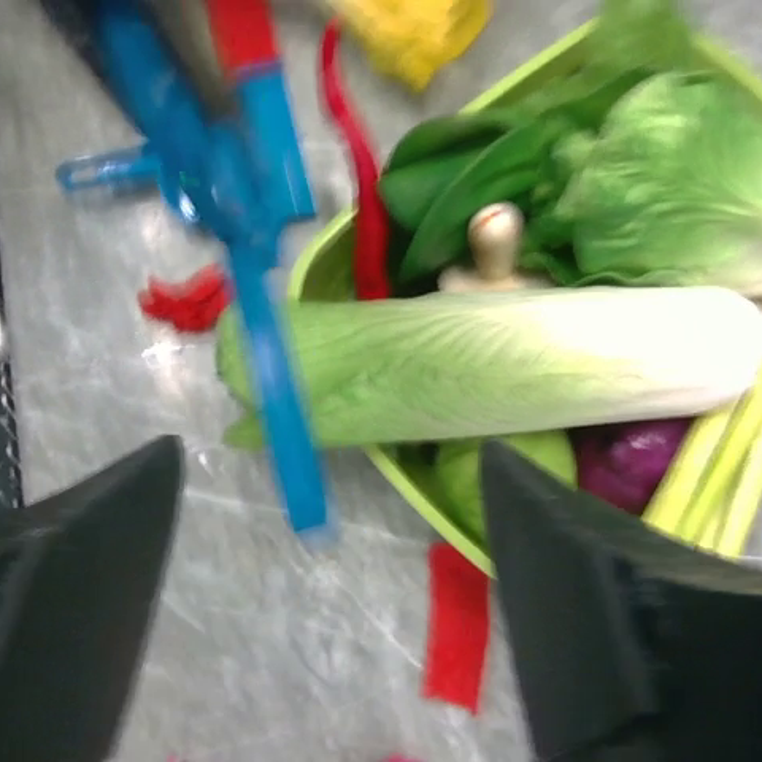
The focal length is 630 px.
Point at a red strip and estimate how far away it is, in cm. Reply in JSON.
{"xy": [459, 588], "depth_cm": 44.4}
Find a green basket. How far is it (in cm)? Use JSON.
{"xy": [323, 273], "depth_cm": 41.0}
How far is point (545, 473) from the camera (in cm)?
11.6
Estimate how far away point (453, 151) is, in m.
0.384
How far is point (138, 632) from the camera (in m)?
0.120
